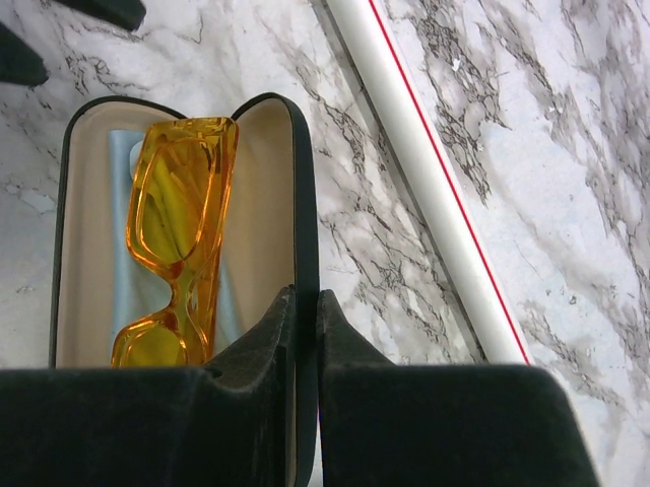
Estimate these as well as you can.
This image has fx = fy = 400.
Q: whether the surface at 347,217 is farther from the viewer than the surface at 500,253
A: No.
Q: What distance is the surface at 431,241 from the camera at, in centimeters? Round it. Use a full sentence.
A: Seen from the camera, the surface at 431,241 lies at a depth of 24 cm.
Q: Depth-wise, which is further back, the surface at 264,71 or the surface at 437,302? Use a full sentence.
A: As for the surface at 264,71 and the surface at 437,302, the farther away is the surface at 437,302.
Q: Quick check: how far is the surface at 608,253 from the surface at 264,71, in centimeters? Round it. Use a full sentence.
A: The distance separating the surface at 608,253 and the surface at 264,71 is roughly 28 cm.
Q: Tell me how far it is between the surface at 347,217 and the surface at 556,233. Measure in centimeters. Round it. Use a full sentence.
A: Measured point to point, the surface at 347,217 and the surface at 556,233 are 16 cm apart.
